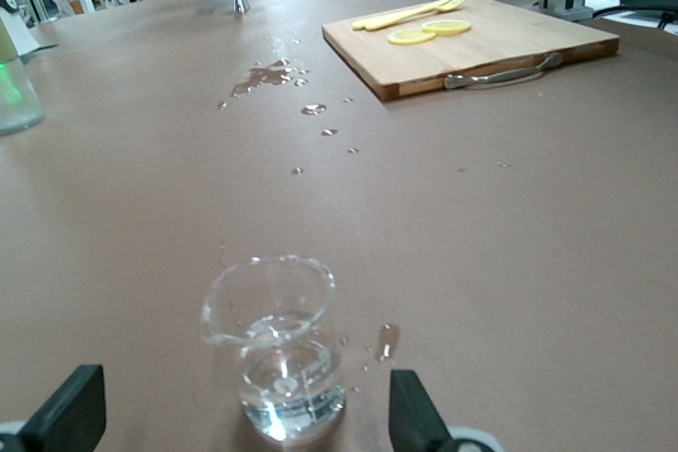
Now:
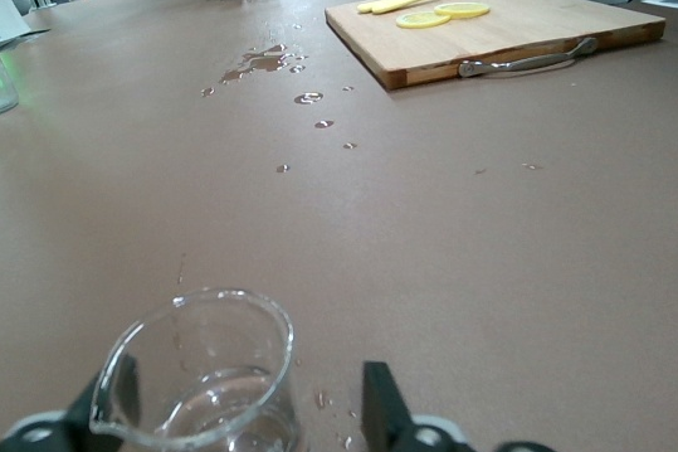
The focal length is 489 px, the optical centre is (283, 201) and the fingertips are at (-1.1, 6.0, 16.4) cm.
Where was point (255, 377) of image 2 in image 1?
[299, 320]
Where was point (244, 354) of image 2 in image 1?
[294, 301]
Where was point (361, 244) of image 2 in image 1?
[368, 229]
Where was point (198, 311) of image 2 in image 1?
[267, 269]
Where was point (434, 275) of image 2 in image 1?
[427, 250]
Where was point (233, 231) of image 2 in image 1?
[260, 222]
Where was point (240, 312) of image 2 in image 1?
[295, 271]
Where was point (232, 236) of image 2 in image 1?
[260, 226]
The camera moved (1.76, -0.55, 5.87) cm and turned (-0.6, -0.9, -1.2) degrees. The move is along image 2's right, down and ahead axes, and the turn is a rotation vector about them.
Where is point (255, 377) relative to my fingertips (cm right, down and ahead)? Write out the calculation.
In image 1: (299, 320)
Lens distortion: small
With the camera's turn undone = (299, 320) rotated by (0.6, 0.9, 1.2) degrees = (304, 315)
Parallax in y = 315 - 377 = -62 px
Pixels from centre = 315 - 201 = 114 px
Depth = (focal length * move down - pixels from centre * move ahead) / parallax = (489 * (-0.55) - 114 * 5.87) / (-62) = (-268.95 - 669.18) / (-62) = -938.13 / (-62) = 15.1 cm
Right of the camera = (x - centre x) * depth / focal length = (255 - 283) * 15.1 / 489 = -0.9 cm
Down from the camera = (y - centre y) * depth / focal length = (377 - 201) * 15.1 / 489 = 5.4 cm
Offset = (right, down, depth) - fingertips = (-0.9, 5.4, 15.1) - (-1.1, 6.0, 16.4) = (0.2, -0.6, -1.3) cm
Between the fingers? yes
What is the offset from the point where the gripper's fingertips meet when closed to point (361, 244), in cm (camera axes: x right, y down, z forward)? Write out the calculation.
In image 1: (368, 229)
Lens distortion: small
With the camera's turn undone = (368, 229) rotated by (0.6, 0.9, 1.2) degrees = (375, 226)
Parallax in y = 226 - 244 = -18 px
Pixels from centre = 226 - 201 = 25 px
Depth = (focal length * move down - pixels from centre * move ahead) / parallax = (489 * (-0.55) - 25 * 5.87) / (-18) = (-268.95 - 146.75) / (-18) = -415.7 / (-18) = 23.1 cm
Right of the camera = (x - centre x) * depth / focal length = (361 - 283) * 23.1 / 489 = 3.7 cm
Down from the camera = (y - centre y) * depth / focal length = (244 - 201) * 23.1 / 489 = 2.0 cm
Offset = (right, down, depth) - fingertips = (3.7, 2.0, 23.1) - (-1.1, 6.0, 16.4) = (4.8, -4.0, 6.7) cm
Between the fingers? no
